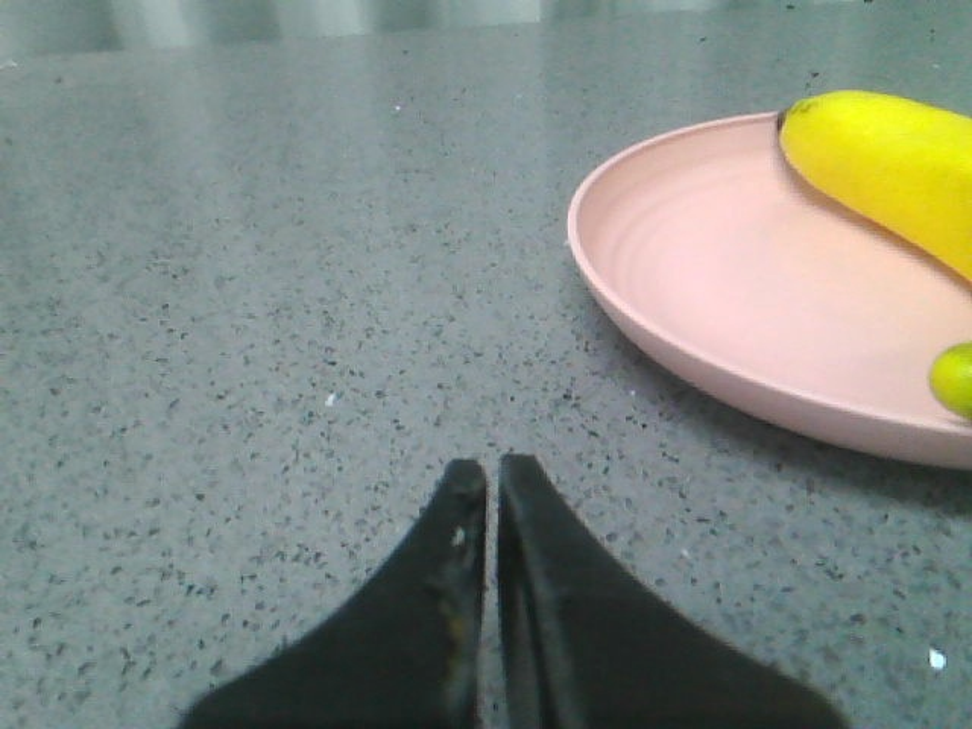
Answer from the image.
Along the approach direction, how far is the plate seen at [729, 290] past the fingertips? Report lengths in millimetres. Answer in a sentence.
The fingertips would draw level with the plate seen at [729, 290] after a forward move of 145mm.
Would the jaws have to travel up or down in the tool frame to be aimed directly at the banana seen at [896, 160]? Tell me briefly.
Go up.
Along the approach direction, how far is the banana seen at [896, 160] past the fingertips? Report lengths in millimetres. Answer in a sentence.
The fingertips would draw level with the banana seen at [896, 160] after a forward move of 157mm.
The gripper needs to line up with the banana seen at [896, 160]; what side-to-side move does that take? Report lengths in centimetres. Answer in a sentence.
The arm's lateral step to align the jaws with the banana seen at [896, 160] is 13.9cm right.
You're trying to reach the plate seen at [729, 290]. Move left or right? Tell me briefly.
The plate seen at [729, 290] lies to the gripper's right.
